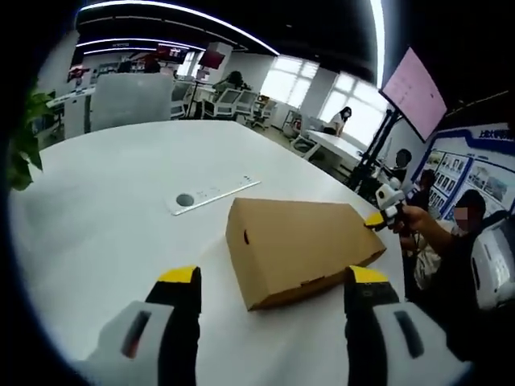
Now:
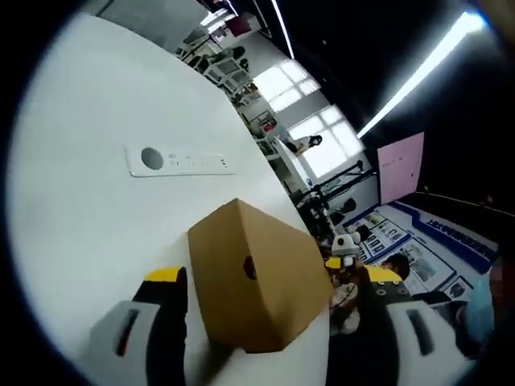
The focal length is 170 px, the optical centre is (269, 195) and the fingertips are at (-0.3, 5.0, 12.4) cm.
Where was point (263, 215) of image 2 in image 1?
[270, 202]
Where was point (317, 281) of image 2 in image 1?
[350, 241]
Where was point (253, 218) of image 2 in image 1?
[254, 207]
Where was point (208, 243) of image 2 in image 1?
[232, 236]
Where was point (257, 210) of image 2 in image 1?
[261, 200]
